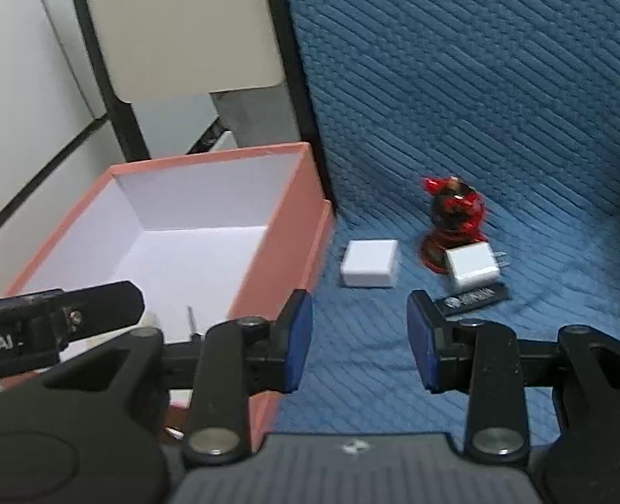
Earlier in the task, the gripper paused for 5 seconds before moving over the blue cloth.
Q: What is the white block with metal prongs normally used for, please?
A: Plugging into a power outlet
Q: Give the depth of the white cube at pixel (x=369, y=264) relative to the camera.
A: About 0.494 meters.
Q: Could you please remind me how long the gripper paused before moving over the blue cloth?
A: 5 seconds
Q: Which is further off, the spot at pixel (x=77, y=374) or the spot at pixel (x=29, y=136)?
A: The spot at pixel (x=29, y=136).
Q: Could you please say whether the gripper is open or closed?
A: It is open.
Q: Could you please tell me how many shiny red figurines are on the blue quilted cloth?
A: There is one shiny red figurine on the cloth.
